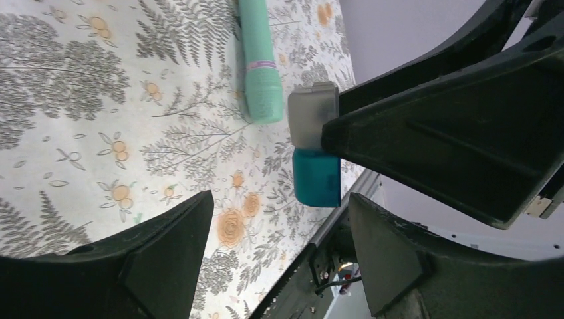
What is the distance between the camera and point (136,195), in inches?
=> 9.2 in.
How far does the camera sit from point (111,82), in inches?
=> 8.8 in.
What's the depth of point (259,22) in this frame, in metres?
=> 0.337 m.
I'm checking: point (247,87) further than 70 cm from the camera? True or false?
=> False.
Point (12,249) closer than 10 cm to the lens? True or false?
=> False.
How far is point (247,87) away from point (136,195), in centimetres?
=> 17.2 cm.
